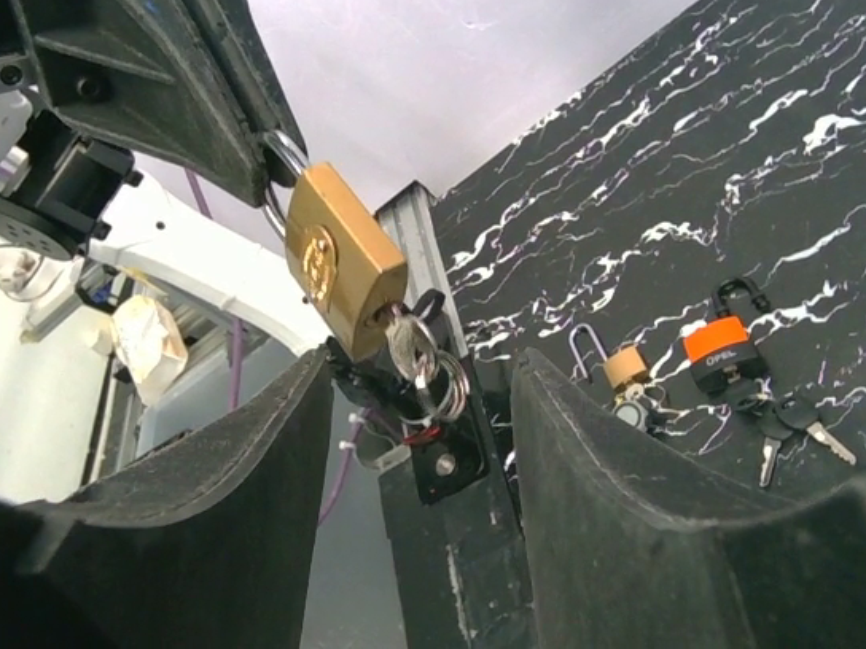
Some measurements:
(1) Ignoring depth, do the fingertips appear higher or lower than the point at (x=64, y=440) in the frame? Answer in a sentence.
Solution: In the frame, the fingertips appear higher than the point at (x=64, y=440).
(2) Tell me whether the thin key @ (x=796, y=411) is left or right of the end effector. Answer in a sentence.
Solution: The side of the gripper that the thin key @ (x=796, y=411) is on is the right.
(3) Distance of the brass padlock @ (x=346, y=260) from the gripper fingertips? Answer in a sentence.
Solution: From the fingertips, the distance to the brass padlock @ (x=346, y=260) comes to 0.027 m.
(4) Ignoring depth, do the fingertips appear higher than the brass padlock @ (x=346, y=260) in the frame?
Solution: No.
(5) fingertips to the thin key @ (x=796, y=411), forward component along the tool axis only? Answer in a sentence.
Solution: The approach depth from the fingertips to the thin key @ (x=796, y=411) is about 0.129 m.
